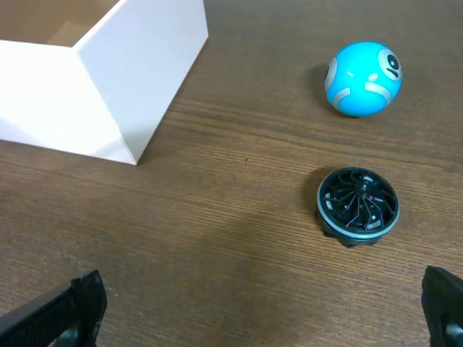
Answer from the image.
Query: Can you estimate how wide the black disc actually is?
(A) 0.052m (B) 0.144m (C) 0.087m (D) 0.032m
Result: A
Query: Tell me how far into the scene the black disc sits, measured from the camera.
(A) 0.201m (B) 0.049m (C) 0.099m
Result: A
